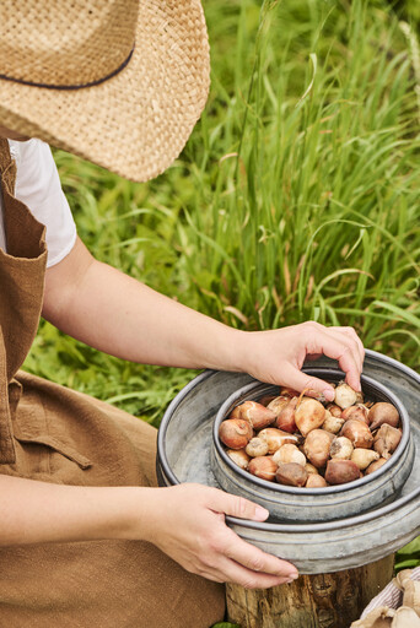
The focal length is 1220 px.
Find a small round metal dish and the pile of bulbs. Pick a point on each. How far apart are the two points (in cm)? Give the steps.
Small round metal dish: pixel (316, 498), depth: about 139.5 cm
Pile of bulbs: pixel (311, 437), depth: about 148.3 cm
Gap in the image plane: about 6.1 cm
Depth gap = 148.3 - 139.5 = 8.8 cm
Straight-line distance = sqrt(gap in the image plane^2 + depth gap^2) = sqrt(6.1^2 + 8.8^2) = 10.7 cm
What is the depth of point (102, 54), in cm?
129.8
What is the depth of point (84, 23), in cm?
127.3
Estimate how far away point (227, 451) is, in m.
1.501
